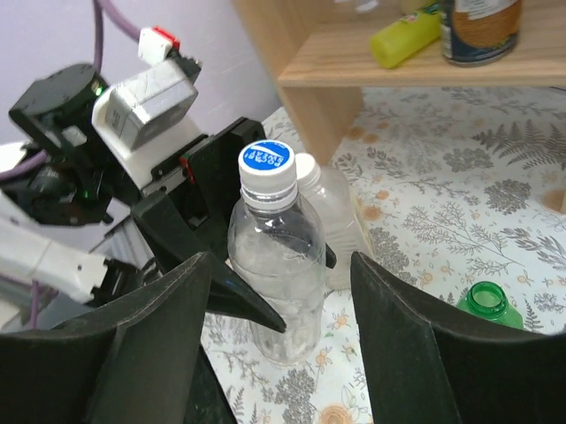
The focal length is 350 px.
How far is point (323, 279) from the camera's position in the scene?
0.233m

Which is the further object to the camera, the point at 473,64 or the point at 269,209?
the point at 473,64

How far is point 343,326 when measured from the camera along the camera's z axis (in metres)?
0.482

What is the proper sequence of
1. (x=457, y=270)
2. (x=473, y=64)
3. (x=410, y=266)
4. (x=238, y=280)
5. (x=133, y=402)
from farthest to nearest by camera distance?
(x=410, y=266), (x=457, y=270), (x=473, y=64), (x=238, y=280), (x=133, y=402)

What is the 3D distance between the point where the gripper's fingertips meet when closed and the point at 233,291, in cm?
8.4

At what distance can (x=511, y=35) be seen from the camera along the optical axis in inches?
13.36

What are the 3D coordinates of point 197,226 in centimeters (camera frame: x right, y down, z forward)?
(-6.1, 0.8, 24.9)

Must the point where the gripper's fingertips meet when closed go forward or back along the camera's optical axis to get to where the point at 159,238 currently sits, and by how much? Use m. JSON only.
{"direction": "forward", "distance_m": 0.052}

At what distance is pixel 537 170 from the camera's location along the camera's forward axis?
0.497 meters

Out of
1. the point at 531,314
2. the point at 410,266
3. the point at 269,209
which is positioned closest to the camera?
the point at 269,209

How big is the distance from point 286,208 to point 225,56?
689 millimetres

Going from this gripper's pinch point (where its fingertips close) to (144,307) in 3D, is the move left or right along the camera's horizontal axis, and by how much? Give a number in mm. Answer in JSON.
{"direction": "left", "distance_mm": 33}

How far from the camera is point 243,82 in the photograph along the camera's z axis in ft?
2.695

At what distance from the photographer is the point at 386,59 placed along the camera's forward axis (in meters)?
0.405

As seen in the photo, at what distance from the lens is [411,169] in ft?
1.935

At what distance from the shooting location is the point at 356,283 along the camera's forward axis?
13.8 centimetres

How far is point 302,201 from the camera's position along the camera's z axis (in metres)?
0.200

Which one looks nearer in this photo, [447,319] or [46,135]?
[447,319]

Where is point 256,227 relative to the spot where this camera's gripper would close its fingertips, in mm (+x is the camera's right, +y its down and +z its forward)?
(-14, -12, 51)

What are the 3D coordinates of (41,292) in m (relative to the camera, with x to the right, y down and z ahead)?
(-0.570, 0.181, 0.808)

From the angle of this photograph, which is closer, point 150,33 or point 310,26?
point 150,33

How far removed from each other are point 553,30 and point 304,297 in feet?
1.230

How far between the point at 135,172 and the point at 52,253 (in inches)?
14.32

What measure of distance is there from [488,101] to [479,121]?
0.169 feet

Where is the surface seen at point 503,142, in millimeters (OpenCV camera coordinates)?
(350, -117, 547)

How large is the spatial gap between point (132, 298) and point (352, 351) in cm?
41.8

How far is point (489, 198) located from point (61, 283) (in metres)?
0.625
